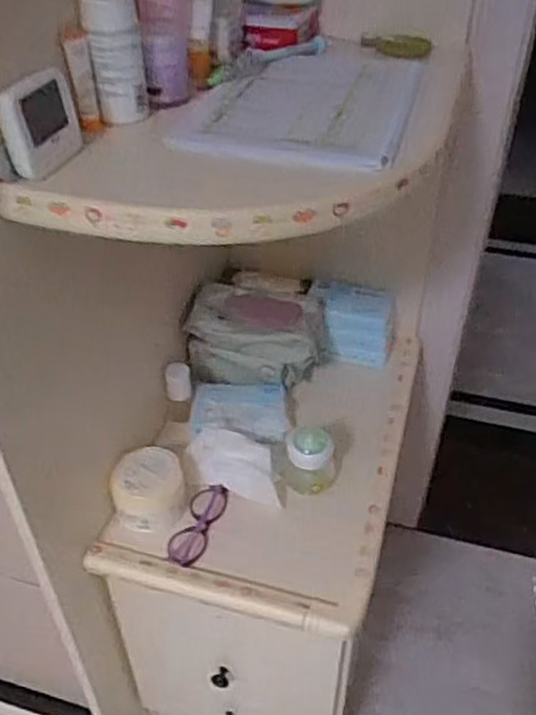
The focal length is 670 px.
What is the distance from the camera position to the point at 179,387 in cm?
98.1

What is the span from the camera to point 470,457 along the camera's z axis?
65.03 inches

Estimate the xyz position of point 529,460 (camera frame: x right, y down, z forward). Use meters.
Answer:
(0.642, 0.253, 1.647)

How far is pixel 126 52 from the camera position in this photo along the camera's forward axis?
631 millimetres

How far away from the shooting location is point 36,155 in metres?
0.575

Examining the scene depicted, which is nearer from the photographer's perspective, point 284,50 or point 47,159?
point 47,159

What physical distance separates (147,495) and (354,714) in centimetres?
64.0

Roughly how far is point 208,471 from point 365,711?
59.8 centimetres

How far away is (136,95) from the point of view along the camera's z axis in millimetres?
659

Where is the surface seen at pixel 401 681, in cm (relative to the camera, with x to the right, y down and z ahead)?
(24.3, 59.1, 124.6)

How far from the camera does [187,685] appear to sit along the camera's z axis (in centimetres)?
103.5

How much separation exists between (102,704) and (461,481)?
0.947m

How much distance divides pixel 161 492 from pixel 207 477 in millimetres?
84

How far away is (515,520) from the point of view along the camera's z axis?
1575mm

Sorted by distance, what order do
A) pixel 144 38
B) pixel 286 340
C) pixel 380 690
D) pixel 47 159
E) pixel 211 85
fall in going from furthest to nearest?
pixel 380 690
pixel 286 340
pixel 211 85
pixel 144 38
pixel 47 159

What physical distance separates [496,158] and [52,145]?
0.713m

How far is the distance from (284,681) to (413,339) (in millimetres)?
561

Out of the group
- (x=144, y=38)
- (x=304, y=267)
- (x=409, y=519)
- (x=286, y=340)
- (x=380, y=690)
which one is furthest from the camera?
(x=409, y=519)

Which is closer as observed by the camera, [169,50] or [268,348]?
[169,50]

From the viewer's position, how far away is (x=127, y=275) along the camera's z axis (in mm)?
1004

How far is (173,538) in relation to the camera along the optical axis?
2.844 ft

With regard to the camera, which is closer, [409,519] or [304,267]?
[304,267]

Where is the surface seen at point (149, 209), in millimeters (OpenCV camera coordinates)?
(-93, -117, 529)
